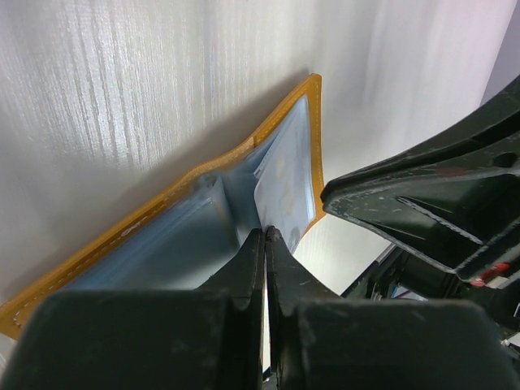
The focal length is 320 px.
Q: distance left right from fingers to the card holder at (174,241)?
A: 34 mm to the left
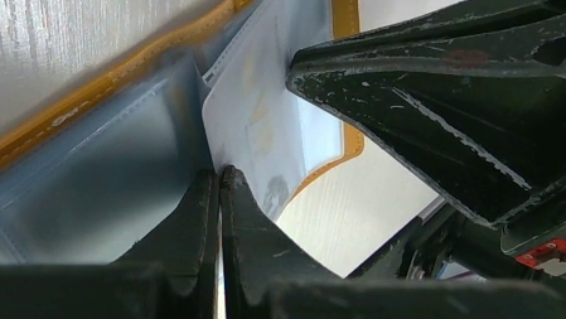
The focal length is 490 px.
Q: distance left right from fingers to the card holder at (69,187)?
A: 37 mm to the left
